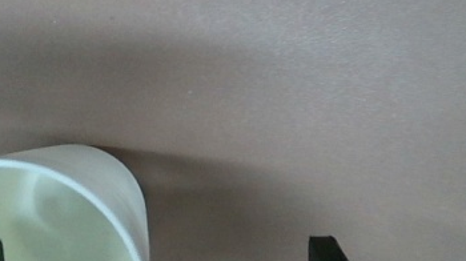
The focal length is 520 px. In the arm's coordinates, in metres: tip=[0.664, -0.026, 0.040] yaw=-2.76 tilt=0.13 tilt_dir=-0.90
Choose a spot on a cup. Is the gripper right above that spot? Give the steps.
Cup: pixel (64, 208)
Going straight down, the gripper lands at: (157, 245)
Gap right in the image ≈ -0.041 m
Gap up in the image ≈ 0.000 m
Image right, in the arm's axes = (cos(yaw), sin(yaw)) = (cos(-2.76), sin(-2.76)) = (-0.928, -0.372)
Image up, in the arm's axes = (-sin(yaw), cos(yaw)) = (0.372, -0.928)
Move = gap right · image right + gap up · image up = -0.041 · (-0.928, -0.372) + 0.000 · (0.372, -0.928) = (0.038, 0.015) m
Target = tip + move = (0.664, -0.026) + (0.038, 0.015) = (0.702, -0.011) m
Distance to move = √(0.038² + 0.015²) = 0.041 m
Lined up (within 0.02 m)? 0.041 ≥ 0.02, so no
